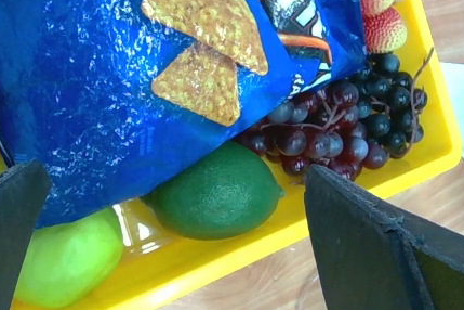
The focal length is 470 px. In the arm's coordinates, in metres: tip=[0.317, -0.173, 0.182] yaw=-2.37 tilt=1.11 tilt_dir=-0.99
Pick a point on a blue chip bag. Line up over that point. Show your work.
Blue chip bag: pixel (157, 9)
Spot straight below the gripper: (107, 183)
Offset right in the picture ≈ 0.011 m
Offset up in the picture ≈ 0.076 m
Picture right, in the arm's axes = (cos(yaw), sin(yaw)) = (cos(-2.37), sin(-2.37)) = (-0.717, -0.697)
Picture up, in the arm's axes = (-sin(yaw), cos(yaw)) = (0.697, -0.717)
Move = offset right · picture right + offset up · picture up = 0.011 · (-0.717, -0.697) + 0.076 · (0.697, -0.717) = (0.045, -0.062) m
New position = tip + move = (0.317, -0.173) + (0.045, -0.062) = (0.362, -0.235) m
Distance to move = √(0.045² + (-0.062)²) = 0.077 m
Lined up already (within 0.02 m)? 0.077 ≥ 0.02, so no
